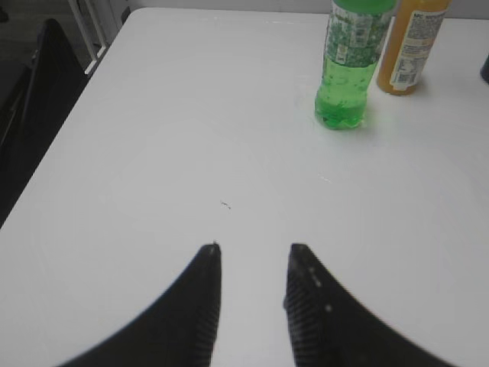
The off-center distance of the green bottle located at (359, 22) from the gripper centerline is 10.1 cm to the right.
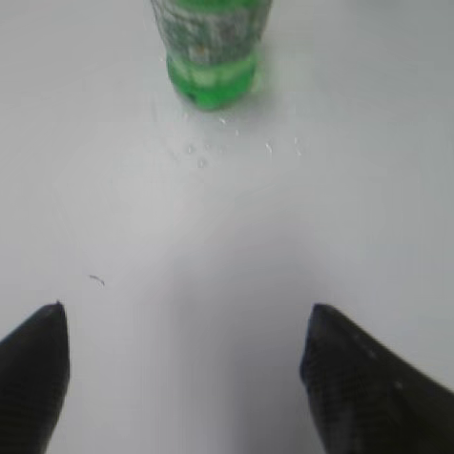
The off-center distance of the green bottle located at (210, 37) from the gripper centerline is 1.4 cm to the right.
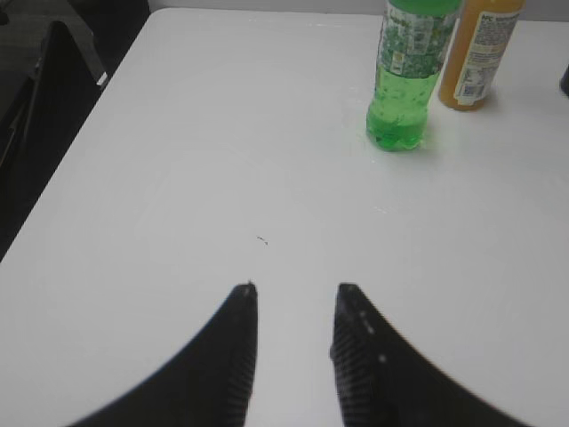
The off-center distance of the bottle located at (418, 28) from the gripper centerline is 10.1 cm to the right.
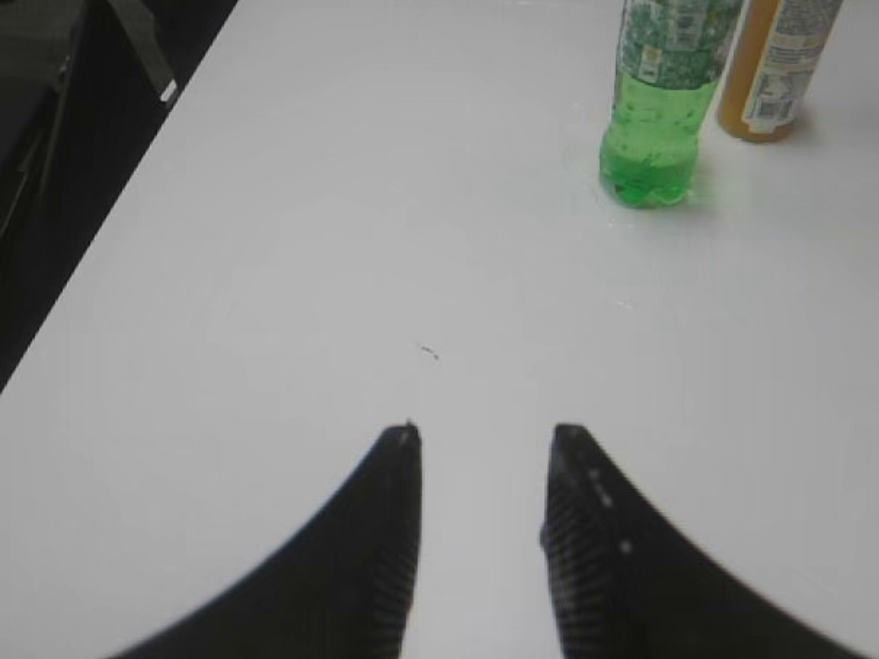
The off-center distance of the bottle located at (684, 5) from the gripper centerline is 10.1 cm to the right.
